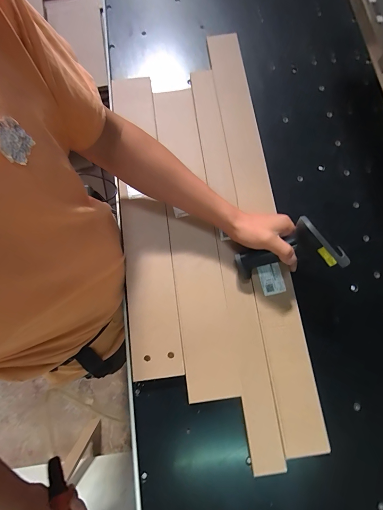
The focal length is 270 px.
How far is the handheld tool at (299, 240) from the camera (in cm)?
43.6
